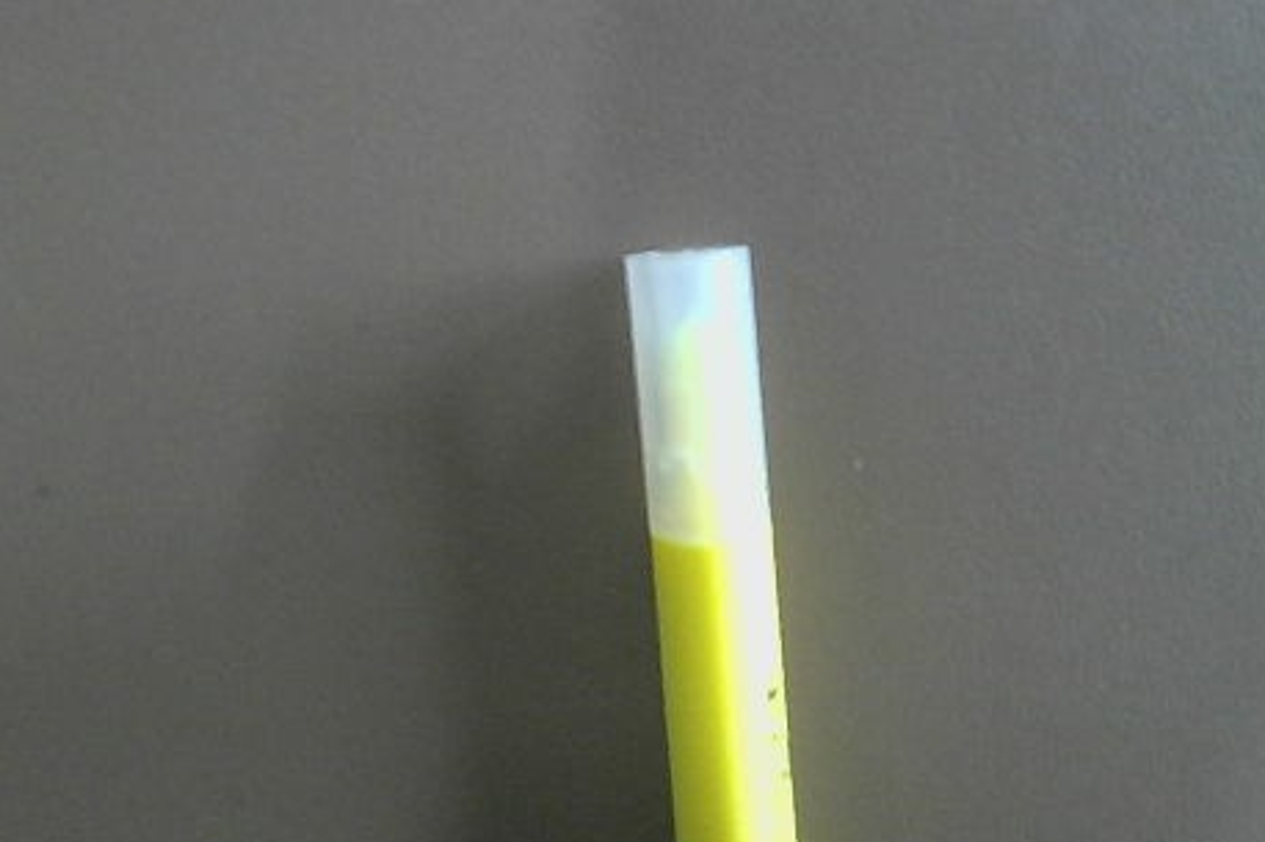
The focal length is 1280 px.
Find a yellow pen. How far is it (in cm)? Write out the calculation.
Position in the image: (713, 699)
Opposite edges: (654, 617), (778, 606)
Size in the image = sqrt((778 - 654)^2 + (617 - 606)^2) = 124 px
True size: about 1.6 cm
Depth = focal length * true size / size in the image = 1280 * 1.6 / 124 = 16.5 cm
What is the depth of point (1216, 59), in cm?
16.6
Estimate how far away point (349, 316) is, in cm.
16.6
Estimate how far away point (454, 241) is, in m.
0.165
